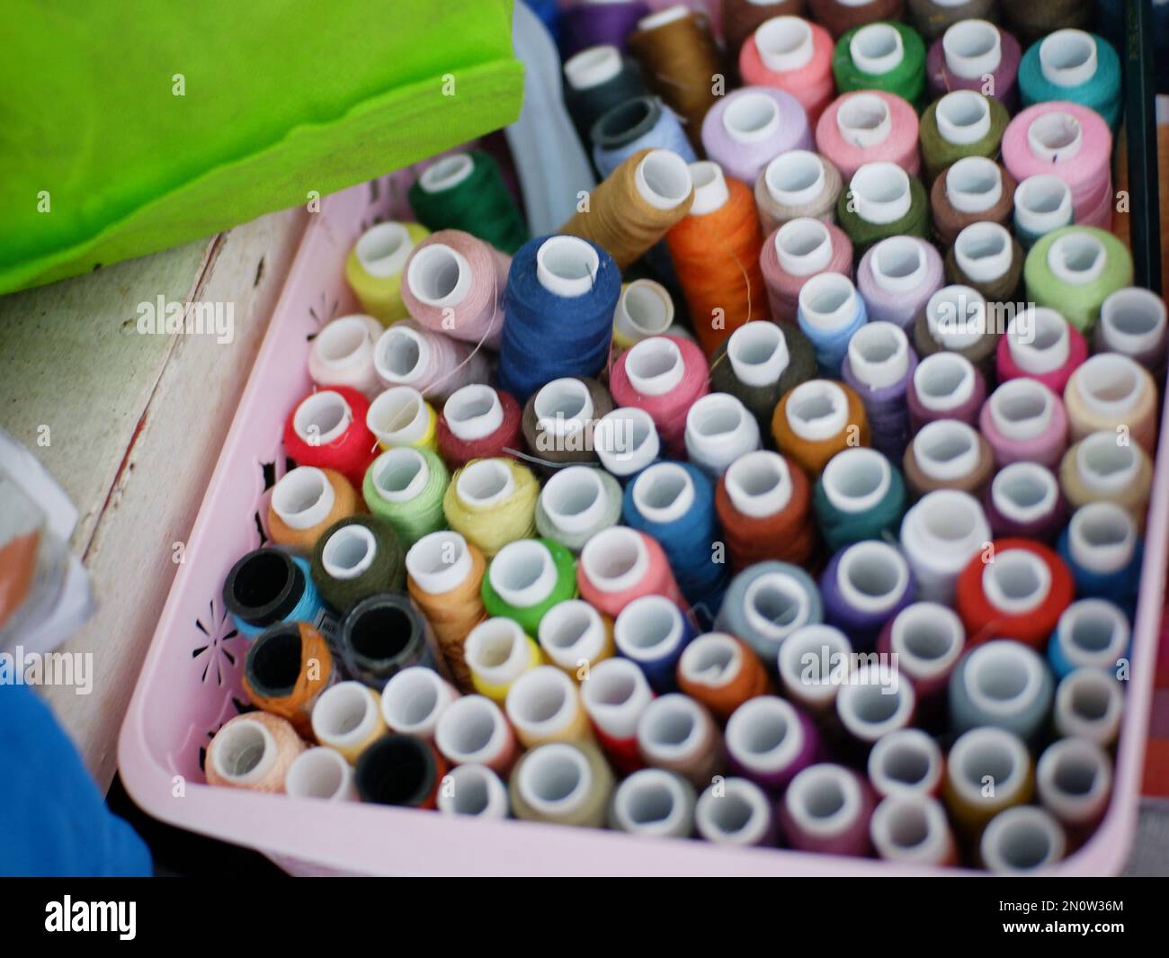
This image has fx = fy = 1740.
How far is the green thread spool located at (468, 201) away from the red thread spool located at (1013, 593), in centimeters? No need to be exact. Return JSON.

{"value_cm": 19}

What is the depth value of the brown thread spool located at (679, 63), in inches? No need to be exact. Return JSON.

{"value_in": 19}

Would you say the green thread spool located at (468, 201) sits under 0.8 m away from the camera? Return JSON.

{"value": true}

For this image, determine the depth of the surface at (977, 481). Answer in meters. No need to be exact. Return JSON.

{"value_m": 0.39}

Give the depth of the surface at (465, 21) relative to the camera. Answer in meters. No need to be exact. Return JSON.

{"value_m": 0.42}

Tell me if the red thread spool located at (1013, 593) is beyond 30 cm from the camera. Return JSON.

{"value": true}

